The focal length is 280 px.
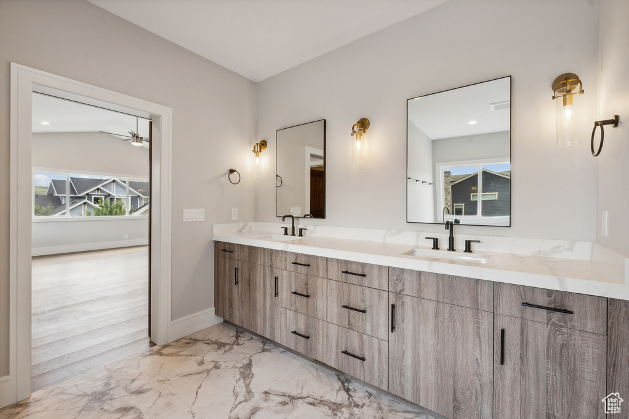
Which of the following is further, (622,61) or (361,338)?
(361,338)

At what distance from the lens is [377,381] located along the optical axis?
1.77 m

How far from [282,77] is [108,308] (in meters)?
3.32

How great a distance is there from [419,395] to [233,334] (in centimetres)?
176

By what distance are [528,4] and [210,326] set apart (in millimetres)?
3583

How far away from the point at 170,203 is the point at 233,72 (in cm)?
159

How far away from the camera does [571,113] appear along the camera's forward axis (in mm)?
1556

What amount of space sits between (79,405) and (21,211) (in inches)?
48.7

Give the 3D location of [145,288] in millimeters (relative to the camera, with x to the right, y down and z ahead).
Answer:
(-2464, 1149, 4137)

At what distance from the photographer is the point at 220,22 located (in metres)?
2.27

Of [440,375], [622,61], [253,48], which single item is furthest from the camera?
[253,48]

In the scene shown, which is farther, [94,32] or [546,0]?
[94,32]

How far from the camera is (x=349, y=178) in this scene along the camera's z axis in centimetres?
256

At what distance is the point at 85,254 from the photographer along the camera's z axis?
22.3 feet

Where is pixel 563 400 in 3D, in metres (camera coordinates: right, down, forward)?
(1.07, 0.82, 1.22)

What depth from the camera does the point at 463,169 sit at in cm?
197

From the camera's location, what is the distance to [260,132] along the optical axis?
3.30 metres

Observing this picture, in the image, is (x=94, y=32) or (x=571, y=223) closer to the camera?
(x=571, y=223)

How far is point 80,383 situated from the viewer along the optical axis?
1.93 metres

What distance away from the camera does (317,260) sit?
6.71 ft

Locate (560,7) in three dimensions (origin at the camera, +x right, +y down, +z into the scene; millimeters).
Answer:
(1425, -1174, 1640)

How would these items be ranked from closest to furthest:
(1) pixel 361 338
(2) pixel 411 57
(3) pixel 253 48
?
1. (1) pixel 361 338
2. (2) pixel 411 57
3. (3) pixel 253 48

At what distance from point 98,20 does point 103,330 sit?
2.68 metres
